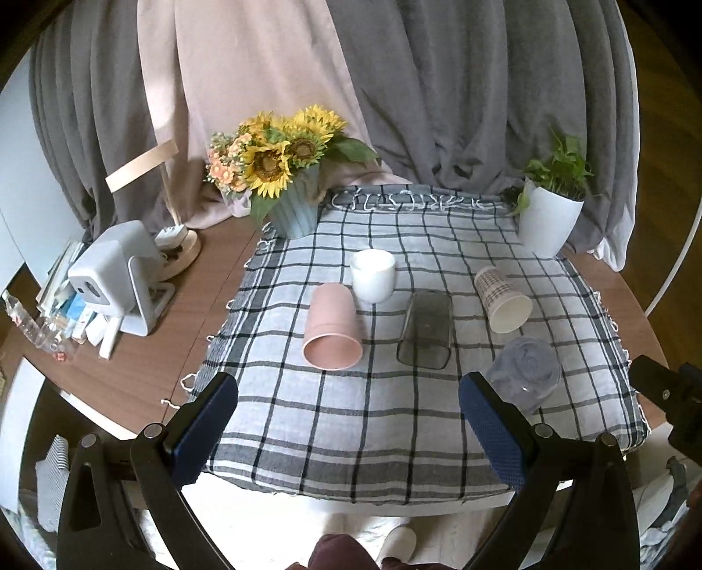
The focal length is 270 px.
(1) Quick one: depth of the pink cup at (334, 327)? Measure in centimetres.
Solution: 30.9
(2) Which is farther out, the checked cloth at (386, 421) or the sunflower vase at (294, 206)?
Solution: sunflower vase
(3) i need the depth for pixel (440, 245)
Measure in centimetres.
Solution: 51.4
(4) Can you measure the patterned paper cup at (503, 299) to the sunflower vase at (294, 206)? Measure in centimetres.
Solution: 40.9
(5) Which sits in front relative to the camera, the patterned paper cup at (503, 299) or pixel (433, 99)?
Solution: patterned paper cup at (503, 299)
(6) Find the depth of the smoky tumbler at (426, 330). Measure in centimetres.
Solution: 37.8
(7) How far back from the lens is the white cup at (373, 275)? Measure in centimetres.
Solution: 37.6
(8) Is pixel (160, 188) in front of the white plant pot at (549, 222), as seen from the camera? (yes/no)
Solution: no
